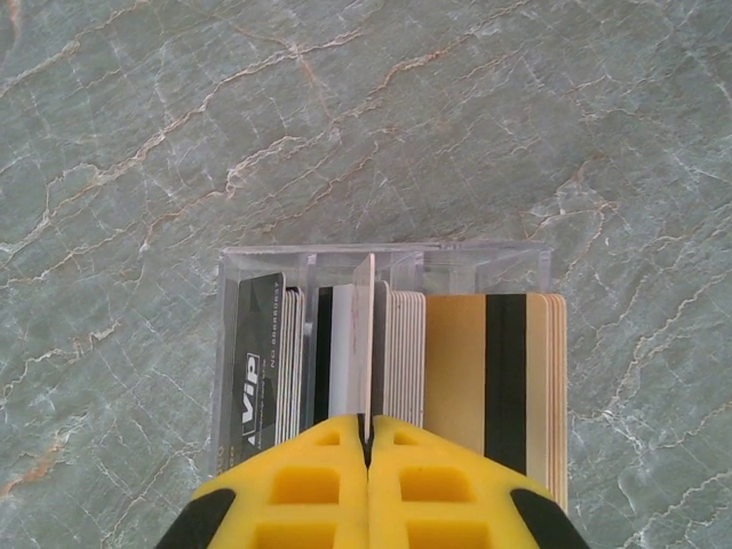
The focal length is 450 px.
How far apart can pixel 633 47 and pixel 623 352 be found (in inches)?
4.82

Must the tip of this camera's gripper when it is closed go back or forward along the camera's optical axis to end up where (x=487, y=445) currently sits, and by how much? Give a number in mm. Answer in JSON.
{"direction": "forward", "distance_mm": 22}

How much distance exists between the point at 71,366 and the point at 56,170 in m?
0.094

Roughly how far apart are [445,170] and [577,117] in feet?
0.186

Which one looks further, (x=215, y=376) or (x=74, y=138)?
(x=74, y=138)

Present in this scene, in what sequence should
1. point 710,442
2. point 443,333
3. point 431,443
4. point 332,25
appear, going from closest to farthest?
1. point 431,443
2. point 443,333
3. point 710,442
4. point 332,25

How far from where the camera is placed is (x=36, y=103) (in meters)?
0.220

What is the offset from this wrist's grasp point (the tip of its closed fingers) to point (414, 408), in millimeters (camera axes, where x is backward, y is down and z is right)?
(-24, 1, 11)

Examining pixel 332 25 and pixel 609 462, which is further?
pixel 332 25

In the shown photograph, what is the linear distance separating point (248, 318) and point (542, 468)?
10.0 centimetres

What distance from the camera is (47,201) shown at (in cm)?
21.3

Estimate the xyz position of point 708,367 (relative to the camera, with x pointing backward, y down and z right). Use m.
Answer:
(-0.163, 0.036, 0.125)

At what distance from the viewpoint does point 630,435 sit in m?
0.165

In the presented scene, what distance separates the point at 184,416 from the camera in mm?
191

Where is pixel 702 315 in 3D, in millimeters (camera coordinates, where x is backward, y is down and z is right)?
(-165, 17, 124)

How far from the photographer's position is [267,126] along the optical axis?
0.655ft

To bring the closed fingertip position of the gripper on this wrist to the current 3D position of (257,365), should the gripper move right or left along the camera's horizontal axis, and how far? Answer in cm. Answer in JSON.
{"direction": "left", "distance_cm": 3.7}

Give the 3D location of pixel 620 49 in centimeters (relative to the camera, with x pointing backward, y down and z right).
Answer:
(-18.0, -9.0, 10.1)

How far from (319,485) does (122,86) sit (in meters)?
0.218

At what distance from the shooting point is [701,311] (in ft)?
0.543

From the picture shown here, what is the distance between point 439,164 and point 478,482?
0.469 feet

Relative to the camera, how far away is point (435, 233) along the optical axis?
183 millimetres

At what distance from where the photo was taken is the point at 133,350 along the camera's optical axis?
198 mm

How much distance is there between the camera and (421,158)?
0.187 metres

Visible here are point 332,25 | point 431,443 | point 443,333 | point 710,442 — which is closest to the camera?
point 431,443

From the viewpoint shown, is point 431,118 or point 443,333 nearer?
point 443,333

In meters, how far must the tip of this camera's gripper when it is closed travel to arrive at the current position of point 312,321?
0.055
